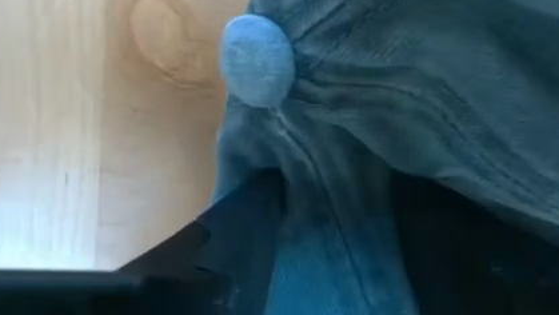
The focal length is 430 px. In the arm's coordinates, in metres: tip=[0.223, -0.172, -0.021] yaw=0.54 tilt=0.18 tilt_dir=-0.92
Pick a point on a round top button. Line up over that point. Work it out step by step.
Round top button: pixel (256, 52)
Spot straight below the gripper: (322, 186)
Error right in the image ≈ -0.014 m
Error up in the image ≈ 0.040 m
Image right, in the arm's axes = (cos(yaw), sin(yaw)) = (cos(0.54), sin(0.54)) = (0.858, 0.514)
Image up, in the arm's axes = (-sin(yaw), cos(yaw)) = (-0.514, 0.858)
Move = error right × image right + error up × image up = -0.014 × (0.858, 0.514) + 0.040 × (-0.514, 0.858) = (-0.033, 0.027) m
New position = tip + move = (0.223, -0.172) + (-0.033, 0.027) = (0.190, -0.145) m
Length of the move = √((-0.033)² + 0.027²) = 0.043 m
Lined up already (within 0.02 m)? 0.043 ≥ 0.02, so no
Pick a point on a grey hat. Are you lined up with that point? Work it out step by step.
Grey hat: pixel (463, 46)
Spot straight below the gripper: (322, 186)
Error right in the image ≈ 0.023 m
Error up in the image ≈ 0.042 m
Image right, in the arm's axes = (cos(yaw), sin(yaw)) = (cos(0.54), sin(0.54)) = (0.858, 0.514)
Image up, in the arm's axes = (-sin(yaw), cos(yaw)) = (-0.514, 0.858)
Move = error right × image right + error up × image up = 0.023 × (0.858, 0.514) + 0.042 × (-0.514, 0.858) = (-0.002, 0.048) m
New position = tip + move = (0.223, -0.172) + (-0.002, 0.048) = (0.221, -0.124) m
Length of the move = √((-0.002)² + 0.048²) = 0.048 m
Lined up (within 0.02 m)? 0.048 ≥ 0.02, so no
